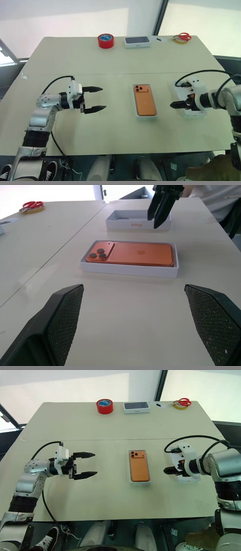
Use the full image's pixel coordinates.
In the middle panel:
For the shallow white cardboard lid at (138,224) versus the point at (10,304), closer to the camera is the point at (10,304).
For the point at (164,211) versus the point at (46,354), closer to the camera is the point at (46,354).
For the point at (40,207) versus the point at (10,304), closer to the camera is the point at (10,304).
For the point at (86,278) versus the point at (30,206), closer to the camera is the point at (86,278).
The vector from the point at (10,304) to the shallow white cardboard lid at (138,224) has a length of 13.5 inches.
